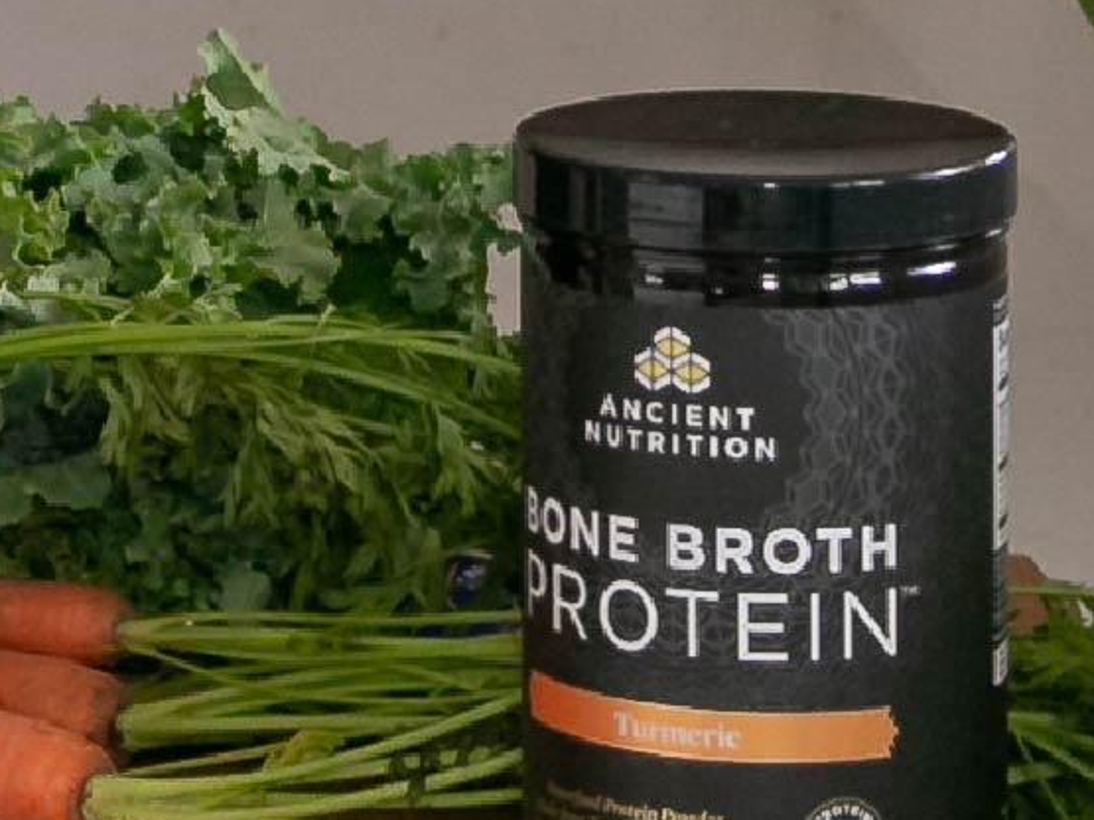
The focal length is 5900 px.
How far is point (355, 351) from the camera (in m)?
1.40
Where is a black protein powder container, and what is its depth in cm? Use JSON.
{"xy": [767, 548], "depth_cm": 117.1}
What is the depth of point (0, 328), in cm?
141.7
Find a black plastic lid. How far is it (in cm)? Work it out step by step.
Pixel: (763, 170)
Edges: (515, 170), (1008, 174)
Size in pixels = sqrt((1008 - 515)^2 + (174 - 170)^2) = 493 px
Actual size: about 9.8 cm
Distance = focal length * actual size / size in pixels = 5900 * 9.8 / 493 = 117.3 cm
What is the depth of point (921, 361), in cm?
117.2
